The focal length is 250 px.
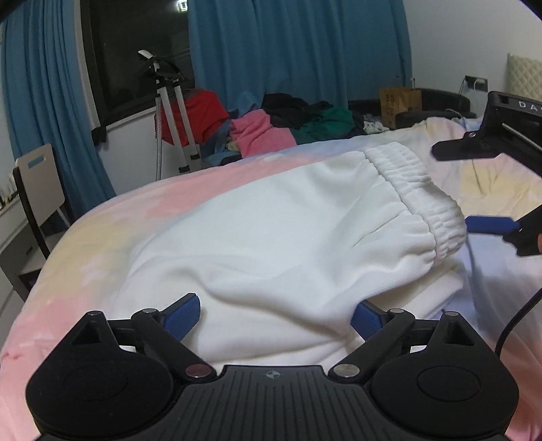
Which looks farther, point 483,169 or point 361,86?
point 361,86

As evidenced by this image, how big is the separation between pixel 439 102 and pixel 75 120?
236.6cm

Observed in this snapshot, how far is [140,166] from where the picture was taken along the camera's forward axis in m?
1.517

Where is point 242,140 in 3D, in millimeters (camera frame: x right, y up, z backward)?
(-158, 519, -1264)

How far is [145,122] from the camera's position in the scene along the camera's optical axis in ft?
4.525

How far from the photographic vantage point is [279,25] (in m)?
1.190

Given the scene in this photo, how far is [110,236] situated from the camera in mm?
447

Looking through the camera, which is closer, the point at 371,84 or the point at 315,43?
the point at 315,43

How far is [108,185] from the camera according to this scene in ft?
4.906

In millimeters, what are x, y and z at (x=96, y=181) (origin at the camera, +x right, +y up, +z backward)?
(-1187, 390, -1376)

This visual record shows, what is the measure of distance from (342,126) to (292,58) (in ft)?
2.236

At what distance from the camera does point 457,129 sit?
24.84 inches

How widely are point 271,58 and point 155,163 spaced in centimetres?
103.3

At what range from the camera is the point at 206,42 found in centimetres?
114.4

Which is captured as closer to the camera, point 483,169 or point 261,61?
point 483,169

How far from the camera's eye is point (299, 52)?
1316 mm

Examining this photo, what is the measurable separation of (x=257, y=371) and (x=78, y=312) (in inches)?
13.69

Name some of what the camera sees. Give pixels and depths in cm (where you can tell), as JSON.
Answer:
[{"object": "ribbed elastic waistband", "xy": [416, 190]}, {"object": "black cable", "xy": [515, 322]}, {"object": "chair", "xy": [37, 190]}, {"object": "pastel bedspread", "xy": [111, 234], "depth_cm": 44.9}, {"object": "white tripod stand", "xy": [172, 111]}]
